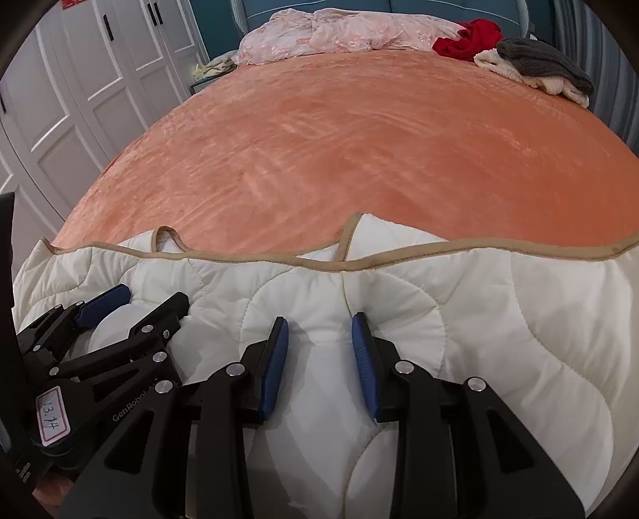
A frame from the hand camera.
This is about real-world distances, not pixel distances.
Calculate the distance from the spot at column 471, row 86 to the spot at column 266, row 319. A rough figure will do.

Best guess: 60cm.

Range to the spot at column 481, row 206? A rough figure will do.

16cm from the camera.

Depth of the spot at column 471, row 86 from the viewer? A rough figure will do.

The camera is 36cm from the spot at column 471, row 86.

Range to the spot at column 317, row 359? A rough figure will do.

The camera is 11cm from the spot at column 317, row 359.

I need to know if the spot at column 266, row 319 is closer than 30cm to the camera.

yep

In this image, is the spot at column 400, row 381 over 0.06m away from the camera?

yep

